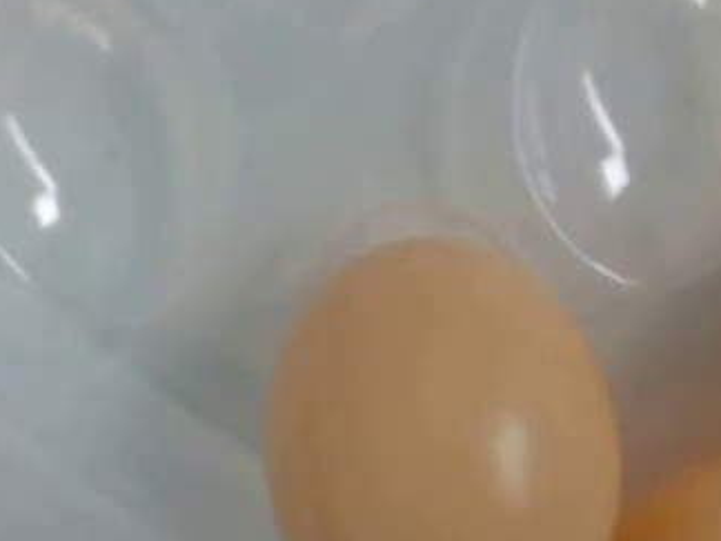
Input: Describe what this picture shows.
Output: A close-up of a brown egg beside clear plastic with rounded, shiny shapes, with part of another orange-brown object at the lower right corner.
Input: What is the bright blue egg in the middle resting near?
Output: The egg is brown, not blue; it's near clear plastic.
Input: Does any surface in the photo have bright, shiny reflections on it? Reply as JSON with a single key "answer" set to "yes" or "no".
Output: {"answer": "yes"}
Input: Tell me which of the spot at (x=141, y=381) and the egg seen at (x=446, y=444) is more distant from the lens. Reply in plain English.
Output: The spot at (x=141, y=381), it's more distant.
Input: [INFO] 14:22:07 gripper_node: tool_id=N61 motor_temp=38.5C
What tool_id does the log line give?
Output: N61
